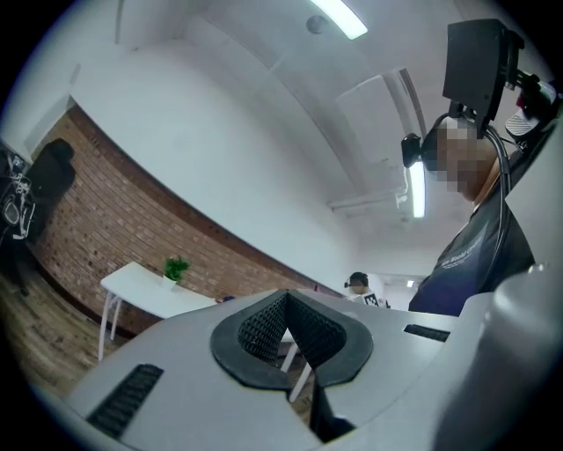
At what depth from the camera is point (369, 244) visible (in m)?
3.258

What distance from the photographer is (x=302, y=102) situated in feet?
4.690

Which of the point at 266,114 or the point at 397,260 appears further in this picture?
the point at 397,260

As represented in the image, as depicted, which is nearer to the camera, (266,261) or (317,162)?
(266,261)

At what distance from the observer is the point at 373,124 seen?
1.058m

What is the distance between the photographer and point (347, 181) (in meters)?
2.245

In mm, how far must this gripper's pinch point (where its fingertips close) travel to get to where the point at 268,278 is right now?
1710

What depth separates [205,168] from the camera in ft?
3.651

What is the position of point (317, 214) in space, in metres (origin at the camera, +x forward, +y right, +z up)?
(2.233, 0.545, 0.188)

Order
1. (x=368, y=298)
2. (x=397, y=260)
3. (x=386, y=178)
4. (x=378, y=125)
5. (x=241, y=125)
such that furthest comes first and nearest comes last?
(x=397, y=260), (x=386, y=178), (x=241, y=125), (x=378, y=125), (x=368, y=298)

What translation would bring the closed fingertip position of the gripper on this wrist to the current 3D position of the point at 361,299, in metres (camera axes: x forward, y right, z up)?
(0.195, 0.199, -0.145)

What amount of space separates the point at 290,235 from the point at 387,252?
2.766 m

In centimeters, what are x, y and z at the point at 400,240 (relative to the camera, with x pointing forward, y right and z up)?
(271.0, 288.0, -38.4)

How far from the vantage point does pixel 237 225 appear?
4.322 ft

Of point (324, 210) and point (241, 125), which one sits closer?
point (241, 125)

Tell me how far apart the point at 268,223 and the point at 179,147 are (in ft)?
4.025

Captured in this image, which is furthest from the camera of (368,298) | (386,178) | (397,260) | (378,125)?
(397,260)

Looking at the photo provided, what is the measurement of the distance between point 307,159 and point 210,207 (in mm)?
1783

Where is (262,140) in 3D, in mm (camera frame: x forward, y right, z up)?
(1563, -295, 1114)

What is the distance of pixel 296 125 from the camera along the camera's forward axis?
172.4 cm

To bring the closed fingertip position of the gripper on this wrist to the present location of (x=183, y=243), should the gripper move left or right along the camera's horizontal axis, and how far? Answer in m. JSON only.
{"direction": "left", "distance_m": 0.960}

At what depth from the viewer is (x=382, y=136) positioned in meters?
1.119

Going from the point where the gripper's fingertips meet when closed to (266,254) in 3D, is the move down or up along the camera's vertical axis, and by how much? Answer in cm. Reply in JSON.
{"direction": "down", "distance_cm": 28.2}

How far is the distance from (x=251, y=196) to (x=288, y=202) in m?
0.570

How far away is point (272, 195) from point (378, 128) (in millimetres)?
1454

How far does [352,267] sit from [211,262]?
321.6 cm

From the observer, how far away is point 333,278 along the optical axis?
2.510m
